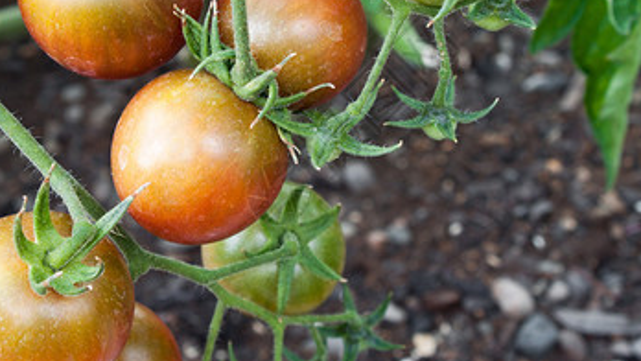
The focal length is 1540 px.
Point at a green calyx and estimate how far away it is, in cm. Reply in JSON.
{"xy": [297, 234], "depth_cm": 30.8}
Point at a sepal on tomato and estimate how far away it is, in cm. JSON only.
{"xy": [61, 249], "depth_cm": 25.3}
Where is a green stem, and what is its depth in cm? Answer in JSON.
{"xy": [238, 15], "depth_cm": 26.1}
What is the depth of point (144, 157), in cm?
27.0
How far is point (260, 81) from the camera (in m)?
0.265
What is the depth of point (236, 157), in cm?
27.0
